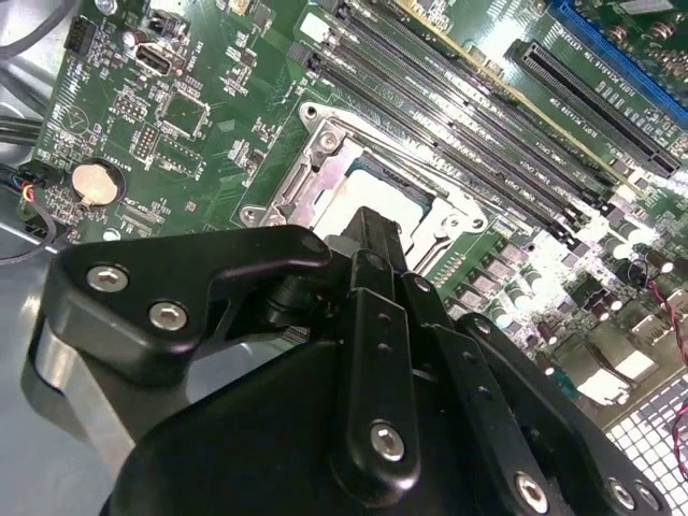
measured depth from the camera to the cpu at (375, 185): 18.9 cm
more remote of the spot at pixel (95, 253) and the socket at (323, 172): the socket at (323, 172)
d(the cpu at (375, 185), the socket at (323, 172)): 2.4 cm
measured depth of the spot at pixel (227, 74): 17.6 cm
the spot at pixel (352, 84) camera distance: 17.6 cm
